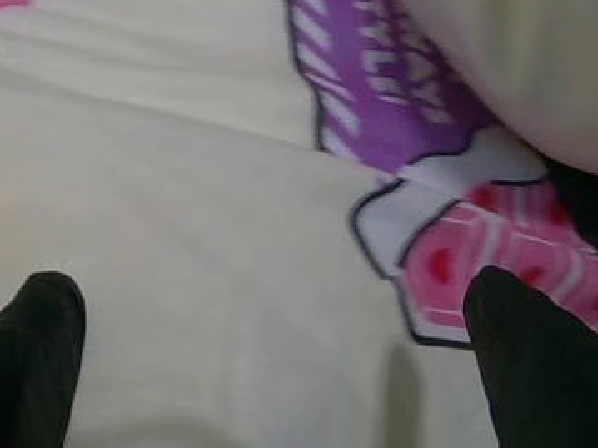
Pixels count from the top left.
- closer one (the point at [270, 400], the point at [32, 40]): the point at [270, 400]
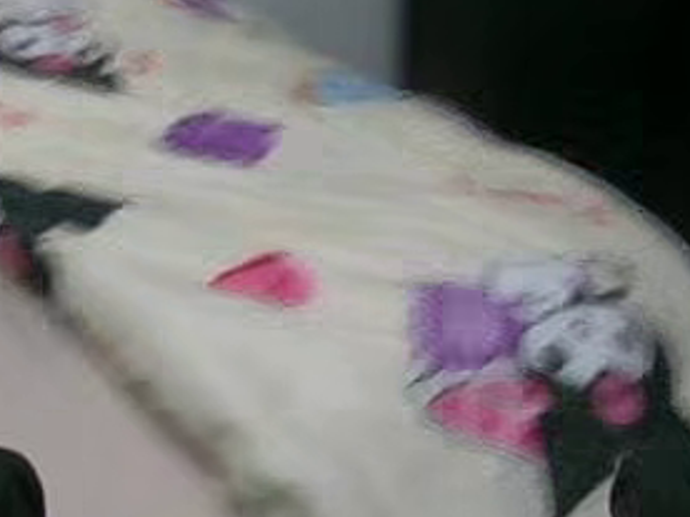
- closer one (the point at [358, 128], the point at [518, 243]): the point at [518, 243]
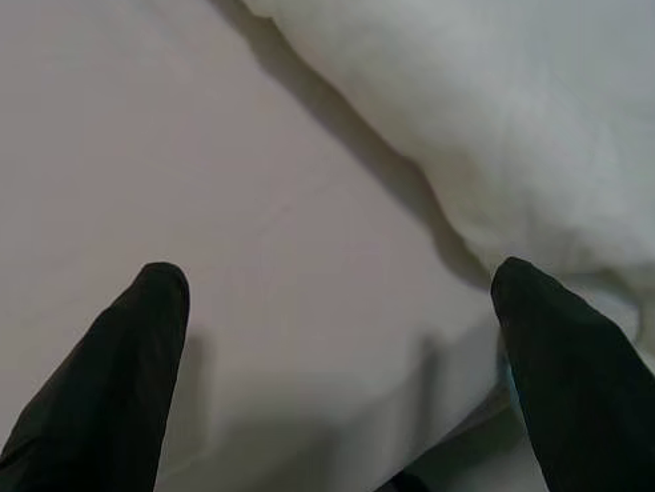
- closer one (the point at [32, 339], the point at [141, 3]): the point at [32, 339]
